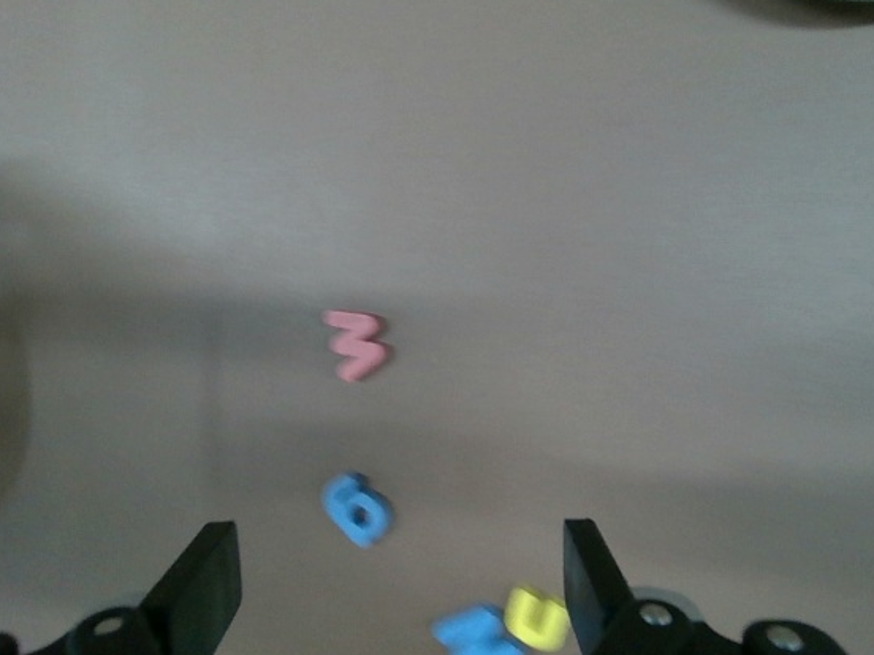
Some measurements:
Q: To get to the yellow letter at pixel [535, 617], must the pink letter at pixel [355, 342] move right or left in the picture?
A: right
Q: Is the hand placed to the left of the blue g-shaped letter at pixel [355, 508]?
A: no
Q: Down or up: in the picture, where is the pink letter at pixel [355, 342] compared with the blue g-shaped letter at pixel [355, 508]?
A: up
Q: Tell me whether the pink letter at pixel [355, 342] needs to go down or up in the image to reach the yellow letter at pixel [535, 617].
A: down
